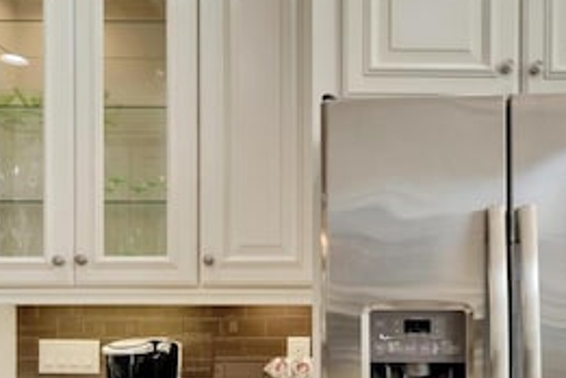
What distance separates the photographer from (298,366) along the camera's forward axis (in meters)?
2.06

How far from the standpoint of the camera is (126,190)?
81.6 inches

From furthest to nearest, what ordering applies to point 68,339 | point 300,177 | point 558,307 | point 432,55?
point 68,339 > point 300,177 > point 432,55 > point 558,307

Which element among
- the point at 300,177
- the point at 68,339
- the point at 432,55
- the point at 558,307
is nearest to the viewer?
the point at 558,307

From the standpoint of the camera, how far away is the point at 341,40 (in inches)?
66.0

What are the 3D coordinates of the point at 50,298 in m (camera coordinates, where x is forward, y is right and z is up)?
(2.06, -0.67, -0.33)

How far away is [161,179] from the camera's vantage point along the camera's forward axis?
6.76 feet

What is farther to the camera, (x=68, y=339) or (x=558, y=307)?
(x=68, y=339)

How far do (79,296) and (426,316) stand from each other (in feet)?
3.67

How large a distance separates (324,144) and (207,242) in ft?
2.05

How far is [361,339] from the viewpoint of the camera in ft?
4.53

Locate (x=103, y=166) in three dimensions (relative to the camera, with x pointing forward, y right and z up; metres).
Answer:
(2.08, -0.51, 0.05)

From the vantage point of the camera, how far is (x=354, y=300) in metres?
1.39

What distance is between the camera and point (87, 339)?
2.34 meters

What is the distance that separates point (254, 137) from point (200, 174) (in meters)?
0.19

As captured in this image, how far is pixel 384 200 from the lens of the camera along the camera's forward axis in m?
1.42

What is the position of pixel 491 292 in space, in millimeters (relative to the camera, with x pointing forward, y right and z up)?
(1308, 428, -211)

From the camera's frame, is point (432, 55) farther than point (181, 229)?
No

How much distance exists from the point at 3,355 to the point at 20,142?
0.72 m

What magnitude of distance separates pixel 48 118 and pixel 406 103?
3.73 ft

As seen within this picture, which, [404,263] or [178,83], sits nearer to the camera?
[404,263]

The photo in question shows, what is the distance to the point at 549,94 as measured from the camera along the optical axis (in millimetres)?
1466

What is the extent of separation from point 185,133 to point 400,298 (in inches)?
36.4
